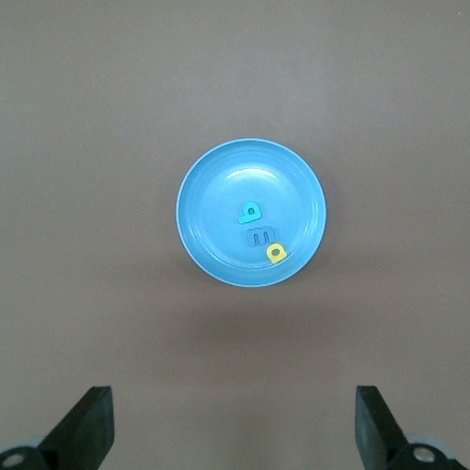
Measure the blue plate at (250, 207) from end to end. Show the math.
Actual size ~ 19.6 cm
Edges: (177, 213), (325, 213)
Apparent size = 325 - 177 = 148 px
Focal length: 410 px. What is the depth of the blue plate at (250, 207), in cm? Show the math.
Distance = focal length * actual size / apparent size = 410 * 19.6 / 148 = 54.3 cm
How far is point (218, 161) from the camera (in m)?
0.545
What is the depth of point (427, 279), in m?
0.582
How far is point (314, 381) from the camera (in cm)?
60.8
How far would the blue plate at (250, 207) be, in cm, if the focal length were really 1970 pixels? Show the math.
Distance = focal length * actual size / apparent size = 1970 * 19.6 / 148 = 260.9 cm
